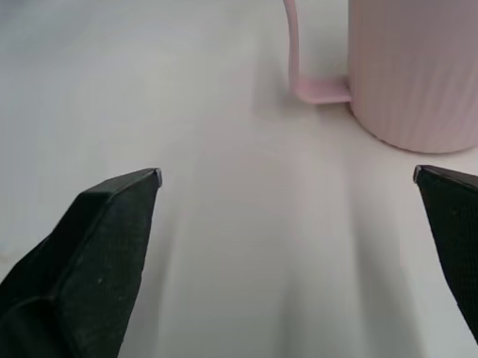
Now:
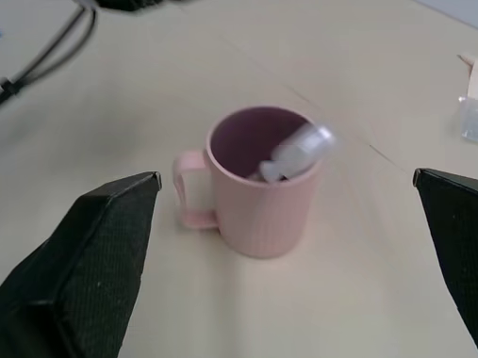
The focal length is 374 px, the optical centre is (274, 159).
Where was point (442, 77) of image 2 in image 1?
out of view
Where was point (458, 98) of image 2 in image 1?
out of view
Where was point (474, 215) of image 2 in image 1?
on the gripper
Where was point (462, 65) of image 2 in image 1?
out of view
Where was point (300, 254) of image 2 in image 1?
out of view
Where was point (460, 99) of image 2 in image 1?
out of view
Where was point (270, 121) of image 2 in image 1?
out of view
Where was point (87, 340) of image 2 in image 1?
on the gripper
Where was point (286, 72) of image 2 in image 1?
out of view
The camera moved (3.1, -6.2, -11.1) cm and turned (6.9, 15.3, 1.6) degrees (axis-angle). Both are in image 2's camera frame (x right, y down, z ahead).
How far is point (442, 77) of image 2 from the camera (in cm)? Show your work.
Same point in image 1: out of view, so can't triangulate
Estimated depth ≈ 51.2 cm
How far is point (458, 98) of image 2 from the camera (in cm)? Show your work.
Same point in image 1: out of view, so can't triangulate
Estimated depth ≈ 47.6 cm
